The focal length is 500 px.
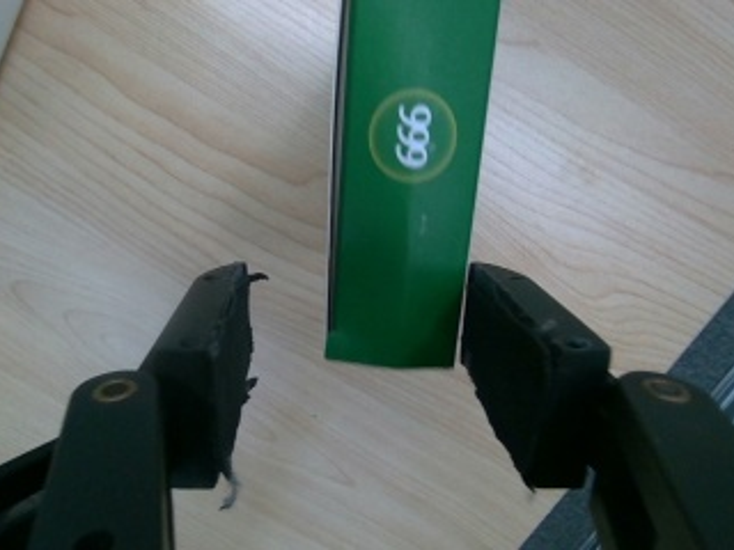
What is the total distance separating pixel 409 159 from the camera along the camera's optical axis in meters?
0.09

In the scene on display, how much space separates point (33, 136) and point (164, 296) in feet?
0.32

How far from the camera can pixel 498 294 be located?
3.59 inches

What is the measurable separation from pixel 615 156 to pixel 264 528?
10.29 inches

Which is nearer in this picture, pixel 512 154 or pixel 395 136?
pixel 395 136

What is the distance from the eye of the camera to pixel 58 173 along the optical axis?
0.728 ft

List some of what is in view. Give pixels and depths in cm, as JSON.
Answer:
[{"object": "green carton", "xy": [402, 182], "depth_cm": 9.0}]

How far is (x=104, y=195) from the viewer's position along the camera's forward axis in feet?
0.74

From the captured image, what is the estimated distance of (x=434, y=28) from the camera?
0.276 ft

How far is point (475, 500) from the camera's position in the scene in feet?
0.91

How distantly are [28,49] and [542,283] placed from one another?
0.862ft

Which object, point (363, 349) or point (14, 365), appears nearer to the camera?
point (363, 349)

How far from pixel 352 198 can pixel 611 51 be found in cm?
19.7

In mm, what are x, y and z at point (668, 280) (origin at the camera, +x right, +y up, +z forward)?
(145, -3, 256)

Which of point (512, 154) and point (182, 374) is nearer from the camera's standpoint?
point (182, 374)

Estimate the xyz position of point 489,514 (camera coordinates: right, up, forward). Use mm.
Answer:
(66, -131, 279)

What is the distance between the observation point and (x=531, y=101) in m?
0.23

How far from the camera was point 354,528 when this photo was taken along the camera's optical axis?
27.6 centimetres
